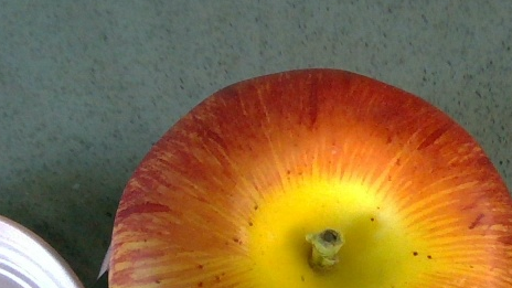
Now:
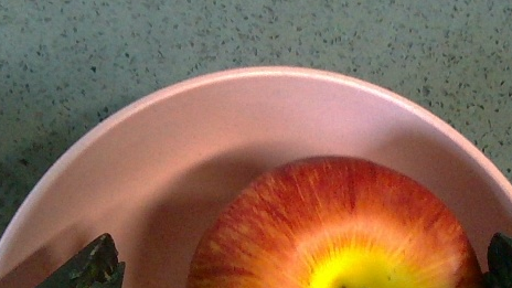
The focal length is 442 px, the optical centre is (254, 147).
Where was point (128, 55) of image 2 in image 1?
hidden
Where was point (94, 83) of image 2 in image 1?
hidden
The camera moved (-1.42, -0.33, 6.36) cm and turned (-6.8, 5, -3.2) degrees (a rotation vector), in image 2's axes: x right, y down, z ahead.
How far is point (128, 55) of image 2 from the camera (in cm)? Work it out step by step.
Match in image 1: hidden, so can't triangulate
Depth by eye ≈ 17.8 cm
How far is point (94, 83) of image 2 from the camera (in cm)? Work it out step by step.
Match in image 1: hidden, so can't triangulate
Depth by eye ≈ 17.2 cm
